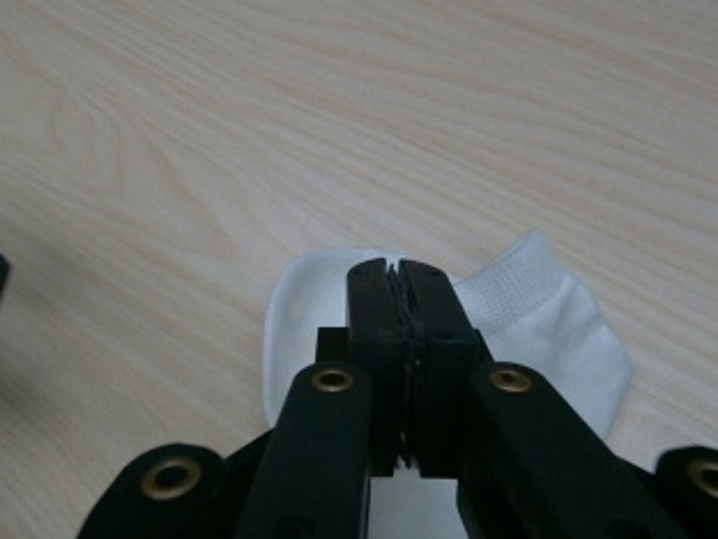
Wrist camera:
Checking: how far is the point at (659, 369) from the point at (205, 404)? (Unit: inches)

5.6 inches.

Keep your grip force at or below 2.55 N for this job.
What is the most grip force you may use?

2.55 N

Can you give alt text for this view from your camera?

A black gripper reaches over a white sock lying on a light wood-grain surface.

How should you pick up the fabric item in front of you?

Open the jaws, lower them over a bit of the cloth, and pinch it gently so it doesn't stretch or snag.

Checking: how far is the sock at (548, 328) from the point at (111, 243)? (Unit: inches)

6.2 inches.

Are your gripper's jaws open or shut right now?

They look shut, with the two fingertips pressed together.

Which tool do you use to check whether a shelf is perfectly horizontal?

A spirit level

